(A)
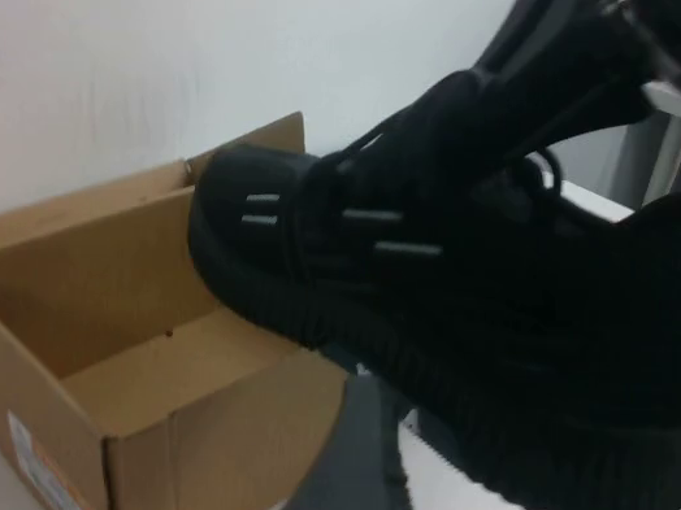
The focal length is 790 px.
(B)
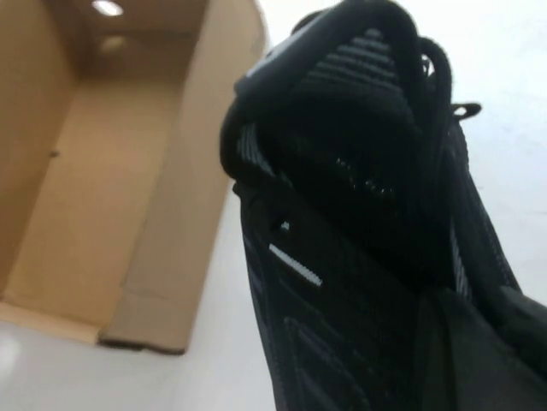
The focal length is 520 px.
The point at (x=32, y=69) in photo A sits 757 millimetres from the camera.
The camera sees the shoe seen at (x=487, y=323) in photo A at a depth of 261 millimetres.
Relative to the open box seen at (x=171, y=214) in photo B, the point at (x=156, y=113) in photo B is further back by 147 millimetres.
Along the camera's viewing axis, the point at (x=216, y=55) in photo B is 417 millimetres out.
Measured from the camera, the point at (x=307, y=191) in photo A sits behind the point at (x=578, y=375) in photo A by 58 millimetres.
